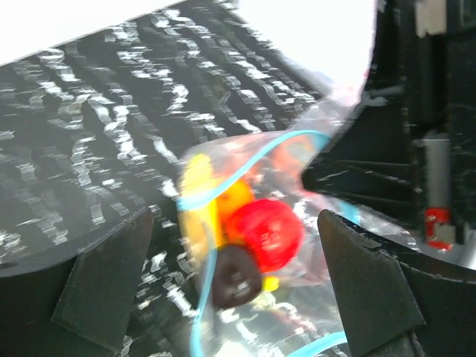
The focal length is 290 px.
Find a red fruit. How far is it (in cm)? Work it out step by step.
Pixel: (265, 226)
Edges: (240, 207), (294, 256)
Apparent span = √((294 − 240)² + (256 − 207)²) = 73 px
Actual span ≈ 7.5 cm
Depth = focal length × actual span ÷ apparent span = 290 × 7.5 ÷ 73 = 29.8 cm
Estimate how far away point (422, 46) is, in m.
0.09
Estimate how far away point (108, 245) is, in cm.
10.1
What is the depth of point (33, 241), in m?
0.35
